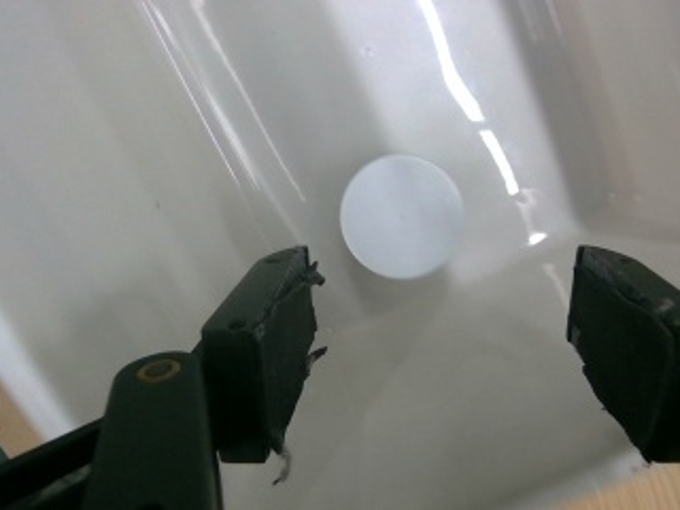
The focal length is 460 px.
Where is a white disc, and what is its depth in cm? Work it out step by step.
Location: (400, 215)
Edges: (401, 156), (401, 279)
Apparent size = 279 − 156 = 123 px
Physical size ≈ 3.9 cm
Distance = focal length × physical size / apparent size = 460 × 3.9 / 123 = 14.6 cm
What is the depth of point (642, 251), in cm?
18.8
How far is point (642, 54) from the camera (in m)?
0.17
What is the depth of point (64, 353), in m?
0.09
